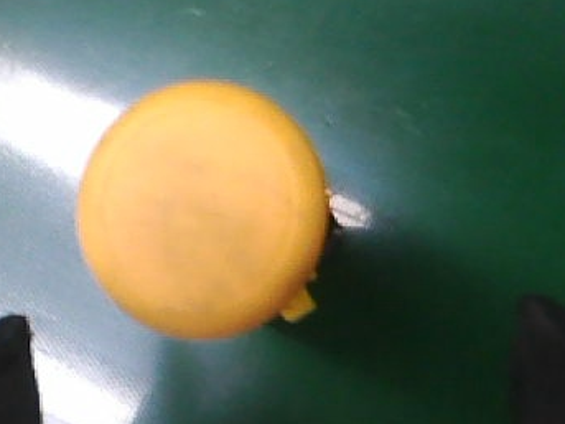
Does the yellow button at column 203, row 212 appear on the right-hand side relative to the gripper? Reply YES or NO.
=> NO
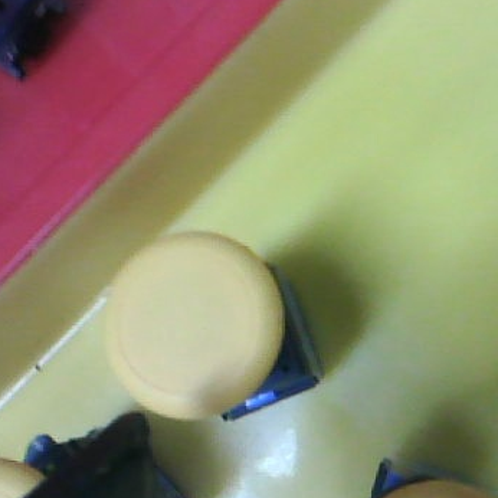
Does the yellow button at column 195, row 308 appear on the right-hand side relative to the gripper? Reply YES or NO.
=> NO
